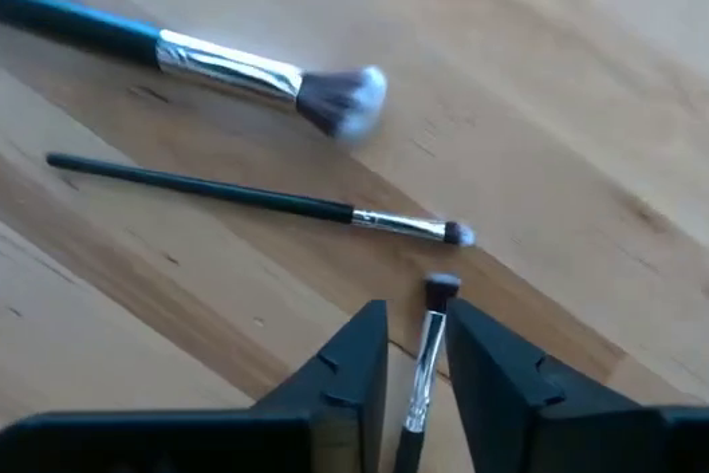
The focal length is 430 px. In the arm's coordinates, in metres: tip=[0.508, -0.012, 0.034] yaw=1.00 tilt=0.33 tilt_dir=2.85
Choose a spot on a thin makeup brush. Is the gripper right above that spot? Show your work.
Thin makeup brush: at (446, 232)
Going straight down, the gripper lands at: (421, 293)
Gap right in the picture ≈ 0.009 m
Gap up in the picture ≈ 0.020 m
Picture right, in the arm's axes = (cos(yaw), sin(yaw)) = (cos(1.00), sin(1.00)) = (0.540, 0.841)
Picture up, in the arm's axes = (-sin(yaw), cos(yaw)) = (-0.841, 0.540)
Move = gap right · picture right + gap up · picture up = 0.009 · (0.540, 0.841) + 0.020 · (-0.841, 0.540) = (-0.012, 0.018) m
Target = tip + move = (0.508, -0.012) + (-0.012, 0.018) = (0.496, 0.006) m
Distance to move = √((-0.012)² + 0.018²) = 0.022 m
Lined up (within 0.02 m)? 0.022 ≥ 0.02, so no
